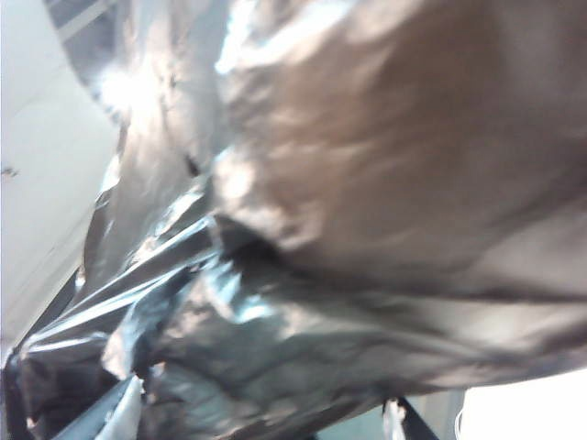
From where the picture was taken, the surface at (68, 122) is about 2.30 m away.
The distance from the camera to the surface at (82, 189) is 2.51 m.
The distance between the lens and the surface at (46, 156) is 2.23 m.
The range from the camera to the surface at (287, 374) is 0.09 m.
